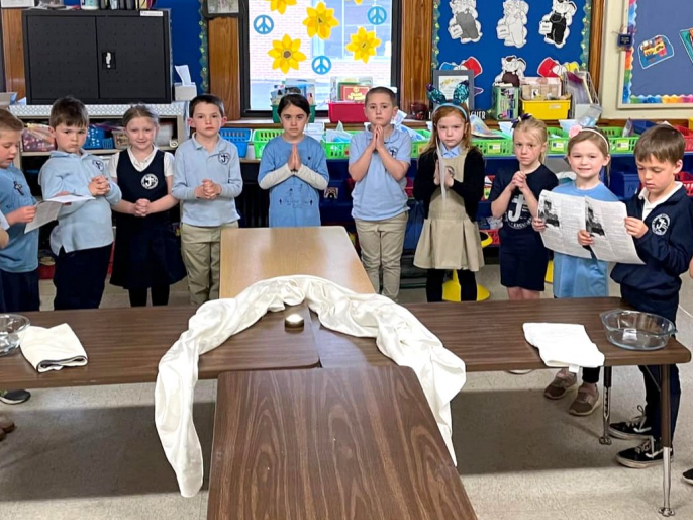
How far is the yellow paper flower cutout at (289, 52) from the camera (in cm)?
648.4
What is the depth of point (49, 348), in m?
2.932
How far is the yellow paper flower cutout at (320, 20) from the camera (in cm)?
645.7
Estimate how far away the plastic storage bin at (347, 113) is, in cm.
631.6
